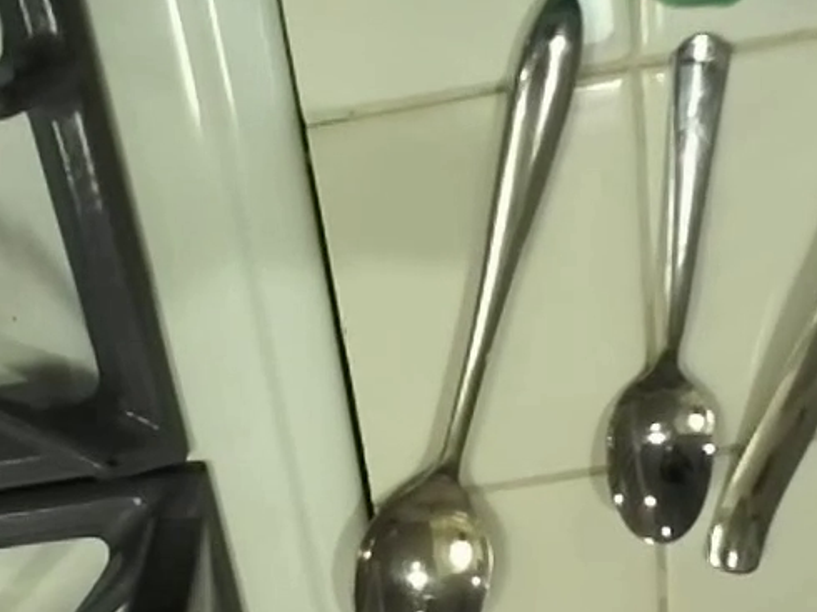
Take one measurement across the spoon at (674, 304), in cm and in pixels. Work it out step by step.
True size ≈ 13.2 cm
Opposite edges: (651, 540), (701, 36)
Size in the image = √((701 - 651)² + (540 - 36)²) = 506 px
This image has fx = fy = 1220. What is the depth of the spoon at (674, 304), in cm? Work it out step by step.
Distance from the camera = focal length · true size / size in the image = 1220 · 13.2 / 506 = 31.8 cm
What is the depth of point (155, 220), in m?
0.309
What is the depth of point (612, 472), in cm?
33.3
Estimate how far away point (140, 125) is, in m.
0.295
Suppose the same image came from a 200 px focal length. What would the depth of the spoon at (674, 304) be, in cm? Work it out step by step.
Distance from the camera = focal length · true size / size in the image = 200 · 13.2 / 506 = 5.2 cm
